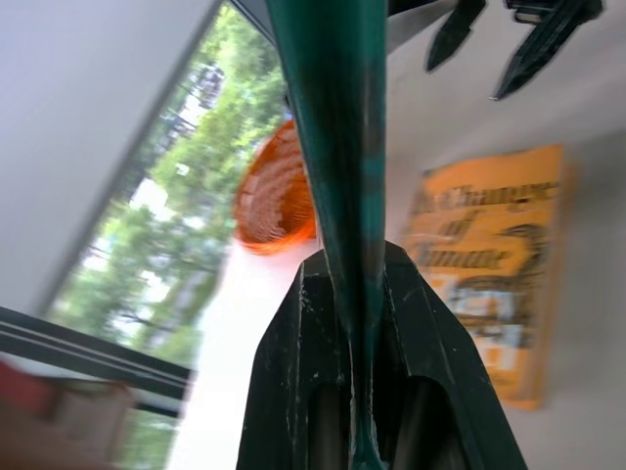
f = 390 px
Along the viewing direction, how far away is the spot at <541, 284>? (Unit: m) I'd say 0.271 meters.
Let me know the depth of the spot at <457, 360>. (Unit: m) I'd say 0.059 meters.
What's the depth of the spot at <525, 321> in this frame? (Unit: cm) 26.5 centimeters from the camera.
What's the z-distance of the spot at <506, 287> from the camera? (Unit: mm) The spot at <506, 287> sits about 286 millimeters away.
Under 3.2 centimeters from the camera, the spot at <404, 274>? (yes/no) no
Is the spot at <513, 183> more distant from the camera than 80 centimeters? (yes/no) no
